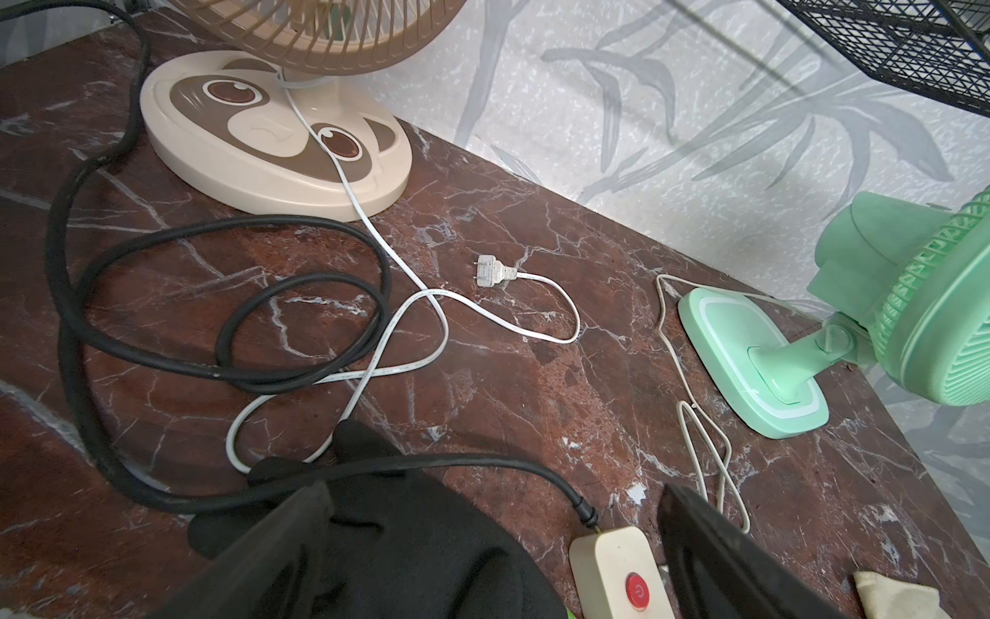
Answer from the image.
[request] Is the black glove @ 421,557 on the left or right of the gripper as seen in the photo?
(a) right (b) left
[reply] b
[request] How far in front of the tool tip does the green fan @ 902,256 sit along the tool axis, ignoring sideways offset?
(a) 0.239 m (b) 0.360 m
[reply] a
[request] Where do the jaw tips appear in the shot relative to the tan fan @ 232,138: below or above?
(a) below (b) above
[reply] a
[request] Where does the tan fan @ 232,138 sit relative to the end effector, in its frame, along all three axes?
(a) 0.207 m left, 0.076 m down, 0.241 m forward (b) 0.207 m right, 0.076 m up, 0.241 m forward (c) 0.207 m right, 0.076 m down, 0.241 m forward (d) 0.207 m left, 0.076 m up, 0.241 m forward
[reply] d
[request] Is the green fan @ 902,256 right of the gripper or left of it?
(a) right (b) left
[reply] a
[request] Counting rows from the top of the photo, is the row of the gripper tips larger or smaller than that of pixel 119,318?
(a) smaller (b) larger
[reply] b
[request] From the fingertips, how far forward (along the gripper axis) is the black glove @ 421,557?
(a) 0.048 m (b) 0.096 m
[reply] a
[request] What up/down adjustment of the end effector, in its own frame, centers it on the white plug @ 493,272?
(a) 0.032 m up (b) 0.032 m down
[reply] b
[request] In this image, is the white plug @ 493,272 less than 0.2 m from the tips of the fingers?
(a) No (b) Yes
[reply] a
